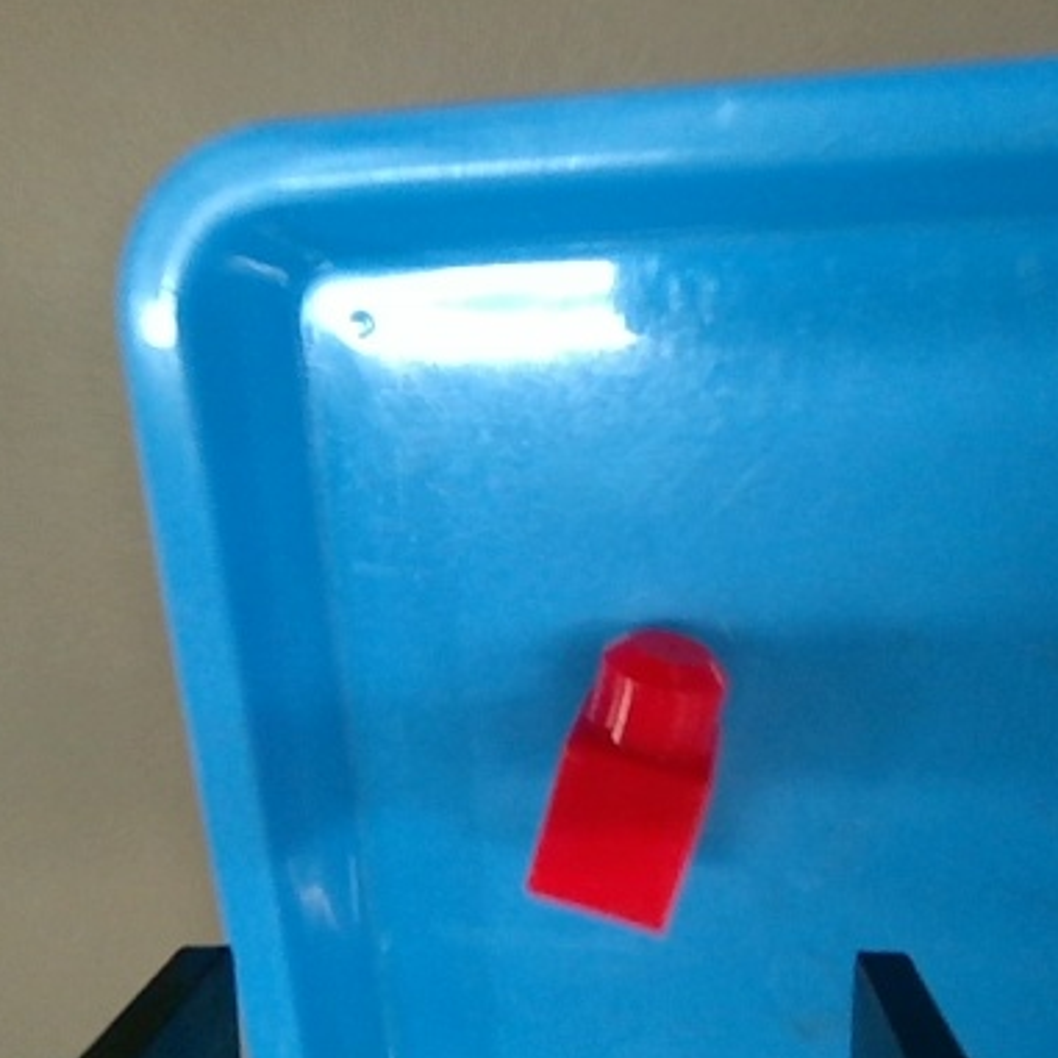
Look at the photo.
How wide is the red block, for grasping purposes in cm? Roughly is fine. Write numbers in words.
Three centimetres.
Longest visible extent of the red block in cm? Roughly is fine. Write numbers in words.
Six centimetres.
how far is it the blue tray at (229, 631) to the red block at (631, 781)
Answer in cm. Roughly is fine. Write numbers in words.
Nine centimetres.
